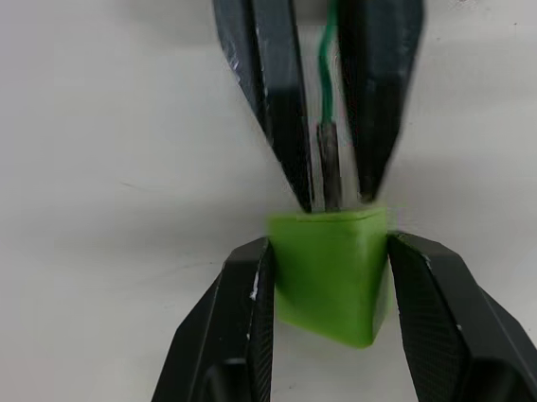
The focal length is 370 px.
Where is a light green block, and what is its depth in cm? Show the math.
Position in the image: (331, 254)
Opposite edges: (327, 213), (336, 340)
Size in the image = √((336 − 327)² + (340 − 213)²) = 127 px
Physical size ≈ 3.0 cm
Depth = focal length × physical size / size in the image = 370 × 3.0 / 127 = 8.7 cm
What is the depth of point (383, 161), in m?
0.087
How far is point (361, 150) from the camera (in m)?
0.086
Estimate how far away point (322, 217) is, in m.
0.085
